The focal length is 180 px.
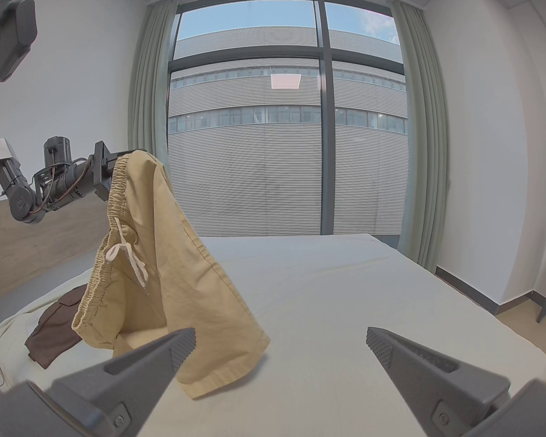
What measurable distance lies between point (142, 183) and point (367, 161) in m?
1.567

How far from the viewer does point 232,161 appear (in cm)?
152.0

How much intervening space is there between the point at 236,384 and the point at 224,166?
58.80 inches

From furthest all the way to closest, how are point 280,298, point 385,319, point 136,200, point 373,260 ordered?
point 373,260 > point 280,298 > point 385,319 > point 136,200

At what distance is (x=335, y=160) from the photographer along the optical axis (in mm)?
1389

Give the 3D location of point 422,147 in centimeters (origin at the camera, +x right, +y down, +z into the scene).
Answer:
(120.6, -61.1, 119.7)

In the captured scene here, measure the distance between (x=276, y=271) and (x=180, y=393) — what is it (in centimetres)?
61.8

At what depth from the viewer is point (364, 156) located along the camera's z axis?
1.399 metres

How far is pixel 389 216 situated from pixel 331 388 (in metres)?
1.525

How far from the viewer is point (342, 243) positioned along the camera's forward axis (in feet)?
3.904

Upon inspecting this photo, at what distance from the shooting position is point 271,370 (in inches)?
12.98

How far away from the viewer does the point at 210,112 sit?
1.446 meters

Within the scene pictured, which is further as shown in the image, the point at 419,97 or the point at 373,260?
the point at 419,97

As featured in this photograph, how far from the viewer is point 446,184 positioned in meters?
1.218

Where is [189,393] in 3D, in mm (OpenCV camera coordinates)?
(-169, 334, 247)

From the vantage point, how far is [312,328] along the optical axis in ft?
1.492

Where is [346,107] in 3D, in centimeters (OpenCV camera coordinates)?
(58.9, -92.7, 134.9)

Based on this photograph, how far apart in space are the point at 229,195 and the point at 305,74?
1.260 m

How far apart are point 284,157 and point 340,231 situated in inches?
30.38

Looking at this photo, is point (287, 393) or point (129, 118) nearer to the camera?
point (287, 393)

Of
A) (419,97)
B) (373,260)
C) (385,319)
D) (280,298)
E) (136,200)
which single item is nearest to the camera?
(136,200)

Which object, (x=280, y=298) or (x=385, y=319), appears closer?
(x=385, y=319)

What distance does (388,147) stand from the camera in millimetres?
1372
